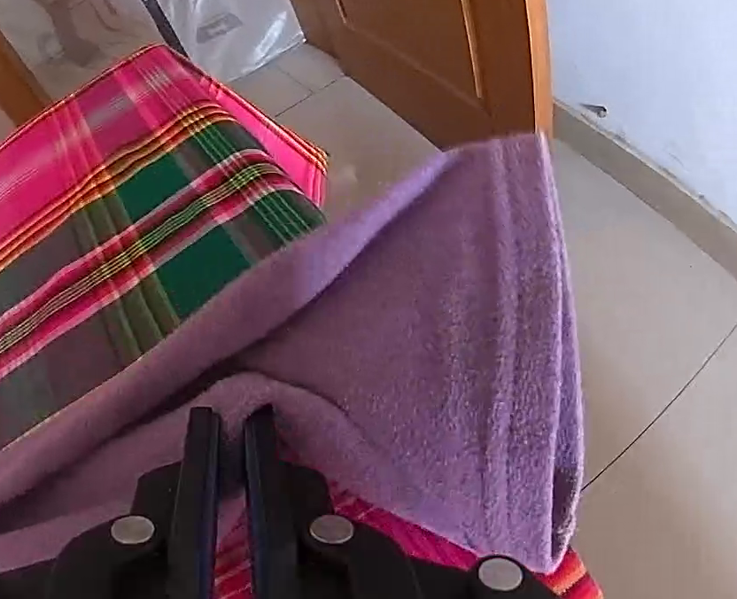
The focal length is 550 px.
Which sits in front relative to the camera, the point at column 103, row 322 or the point at column 601, row 42? The point at column 103, row 322.
The point at column 113, row 250 — depth? No need to be exact. 225 millimeters.
What depth would a depth sensor at the camera report for the point at column 41, row 225? No need to be exact. 252 millimeters.
Quick one: depth of the point at column 495, row 71? No need to be exact. 802 millimeters.
what depth is the point at column 170, row 111 at
No need to be exact. 281 millimeters.
Checking: how far is the point at column 41, row 225 from the point at column 103, row 322? No need to be exact. 98 millimeters.
What's the z-distance of the point at column 524, row 51 from the camera? No need to be exact. 701 millimeters.
